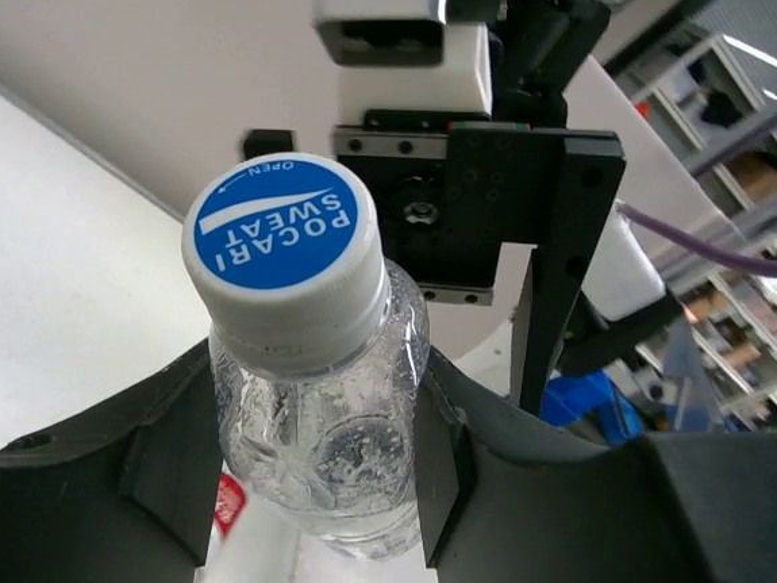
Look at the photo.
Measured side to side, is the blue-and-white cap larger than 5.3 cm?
Nope

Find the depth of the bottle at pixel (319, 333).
Depth: 9.1 cm.

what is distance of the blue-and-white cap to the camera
That's 8.5 cm.

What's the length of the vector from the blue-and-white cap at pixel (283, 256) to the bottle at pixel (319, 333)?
Around 1.5 cm.

